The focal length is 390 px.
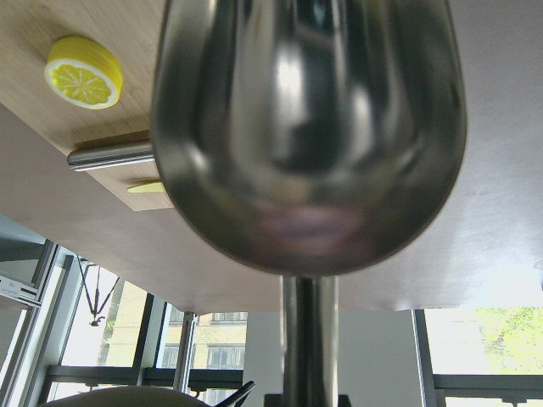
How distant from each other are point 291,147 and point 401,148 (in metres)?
0.027

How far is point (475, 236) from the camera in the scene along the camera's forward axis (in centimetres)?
63.7

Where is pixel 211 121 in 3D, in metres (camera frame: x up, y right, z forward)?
(0.018, -0.014, 0.087)

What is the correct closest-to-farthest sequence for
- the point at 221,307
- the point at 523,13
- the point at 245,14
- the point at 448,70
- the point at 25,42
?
the point at 245,14
the point at 448,70
the point at 523,13
the point at 25,42
the point at 221,307

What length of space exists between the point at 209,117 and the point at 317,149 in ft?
0.083

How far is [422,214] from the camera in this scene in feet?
0.337

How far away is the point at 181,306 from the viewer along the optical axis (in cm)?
112.9

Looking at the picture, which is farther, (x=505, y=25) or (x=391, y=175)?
(x=505, y=25)

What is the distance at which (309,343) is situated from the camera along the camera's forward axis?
102 millimetres

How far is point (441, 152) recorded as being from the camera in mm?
100

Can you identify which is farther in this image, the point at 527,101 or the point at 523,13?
the point at 527,101

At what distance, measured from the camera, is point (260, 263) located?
0.101m

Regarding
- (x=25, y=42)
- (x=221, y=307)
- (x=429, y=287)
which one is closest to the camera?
(x=25, y=42)

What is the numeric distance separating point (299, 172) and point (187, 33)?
41 millimetres

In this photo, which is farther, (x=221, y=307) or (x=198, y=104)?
(x=221, y=307)

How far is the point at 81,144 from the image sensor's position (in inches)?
17.10

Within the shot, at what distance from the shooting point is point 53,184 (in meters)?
0.547

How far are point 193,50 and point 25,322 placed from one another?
5.161ft

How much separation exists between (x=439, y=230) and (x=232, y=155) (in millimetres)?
601

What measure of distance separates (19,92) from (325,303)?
1.280ft

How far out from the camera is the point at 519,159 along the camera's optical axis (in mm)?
454

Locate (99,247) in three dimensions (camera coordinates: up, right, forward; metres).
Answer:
(-0.086, -0.329, 0.748)

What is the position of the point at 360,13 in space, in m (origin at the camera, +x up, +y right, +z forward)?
(0.038, 0.018, 0.080)
